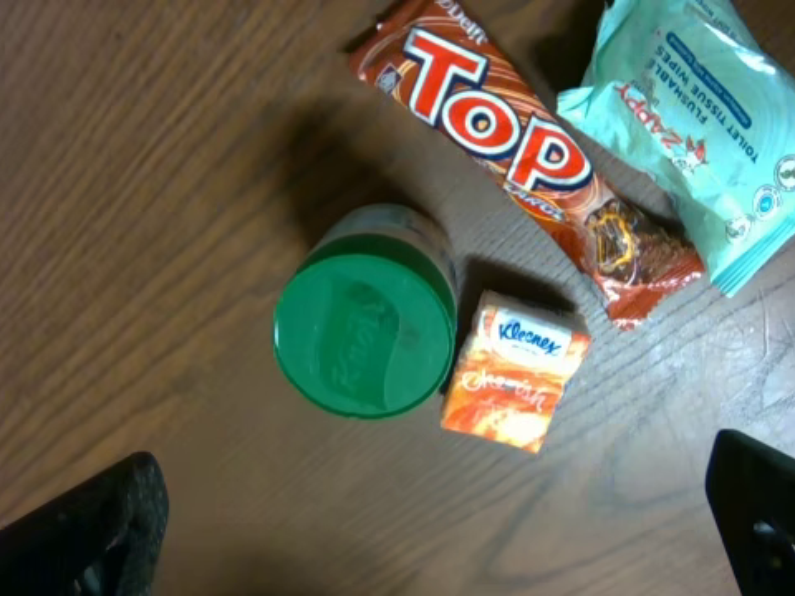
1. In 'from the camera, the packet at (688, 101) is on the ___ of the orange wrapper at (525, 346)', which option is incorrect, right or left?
Left.
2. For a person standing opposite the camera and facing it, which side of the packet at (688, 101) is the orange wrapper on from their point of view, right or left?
Right.
